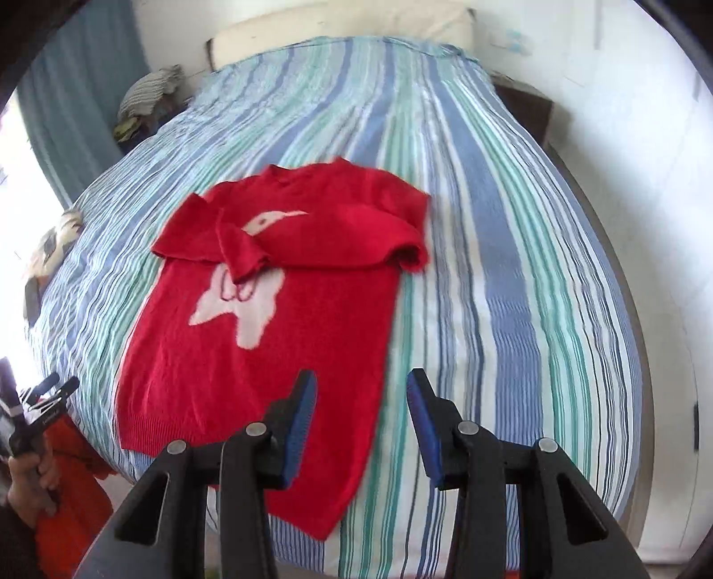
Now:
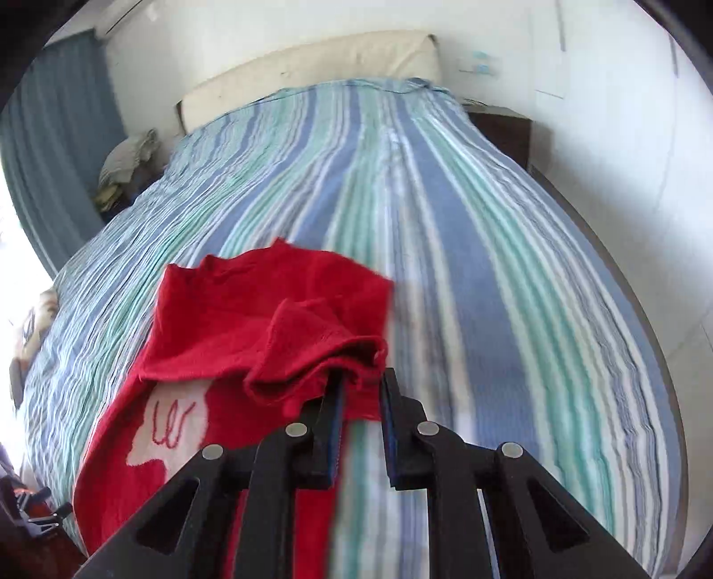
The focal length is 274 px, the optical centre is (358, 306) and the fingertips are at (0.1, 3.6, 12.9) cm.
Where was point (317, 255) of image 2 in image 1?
[372, 171]
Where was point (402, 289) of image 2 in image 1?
[436, 199]
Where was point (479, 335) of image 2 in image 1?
[489, 234]
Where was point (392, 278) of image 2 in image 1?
[429, 192]
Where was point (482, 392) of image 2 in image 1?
[491, 268]
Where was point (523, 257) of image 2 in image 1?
[523, 196]
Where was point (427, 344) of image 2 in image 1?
[453, 234]
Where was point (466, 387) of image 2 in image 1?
[480, 263]
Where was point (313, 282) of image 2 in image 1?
[370, 189]
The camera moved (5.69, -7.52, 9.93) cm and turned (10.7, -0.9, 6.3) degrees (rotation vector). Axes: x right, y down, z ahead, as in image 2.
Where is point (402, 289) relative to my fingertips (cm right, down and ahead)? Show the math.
Match in image 1: (436, 199)
Lens distortion: too large to triangulate
Depth ≈ 26.9 cm
Right of the camera = (x - centre x) × depth / focal length = (402 - 358) × 26.9 / 274 = 4.3 cm
Down from the camera = (y - centre y) × depth / focal length = (289 - 306) × 26.9 / 274 = -1.7 cm
From the fingertips = (right, down, depth) - fingertips = (4.3, -1.7, 26.9) - (0.1, 3.6, 12.9) = (4.2, -5.3, 14.0) cm
If I closed now, would that point be between the fingertips? no
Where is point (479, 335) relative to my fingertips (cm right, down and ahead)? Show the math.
Match in image 1: (489, 234)
Lens distortion: too large to triangulate
Depth ≈ 21.9 cm
Right of the camera ≈ 10.4 cm
Down from the camera ≈ 2.5 cm
From the fingertips = (right, down, depth) - fingertips = (10.4, 2.5, 21.9) - (0.1, 3.6, 12.9) = (10.3, -1.1, 9.0) cm
If I closed now, would that point be between the fingertips? no
